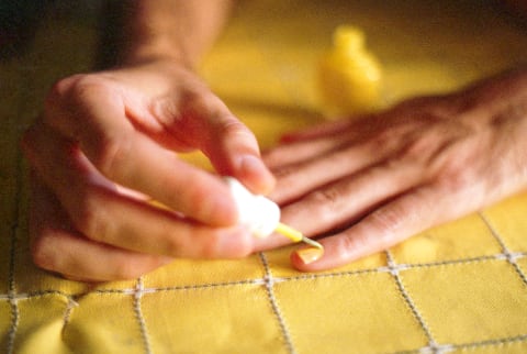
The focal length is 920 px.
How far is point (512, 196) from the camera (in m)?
0.430
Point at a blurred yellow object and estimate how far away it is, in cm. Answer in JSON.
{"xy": [349, 76], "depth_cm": 48.6}
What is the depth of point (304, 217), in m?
0.398
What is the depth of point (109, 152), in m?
0.324
